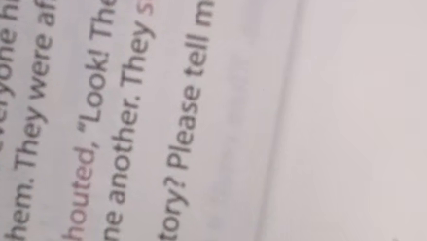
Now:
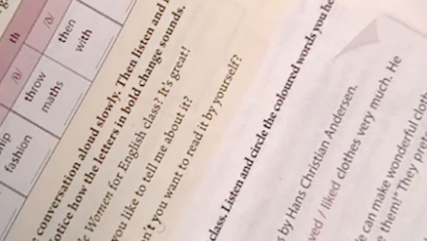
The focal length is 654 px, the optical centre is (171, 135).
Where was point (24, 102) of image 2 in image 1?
out of view
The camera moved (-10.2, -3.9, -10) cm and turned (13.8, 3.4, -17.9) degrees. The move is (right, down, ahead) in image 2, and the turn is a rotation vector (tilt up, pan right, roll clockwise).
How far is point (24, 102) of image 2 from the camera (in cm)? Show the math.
Match in image 1: out of view, so can't triangulate
Depth ~ 20.3 cm
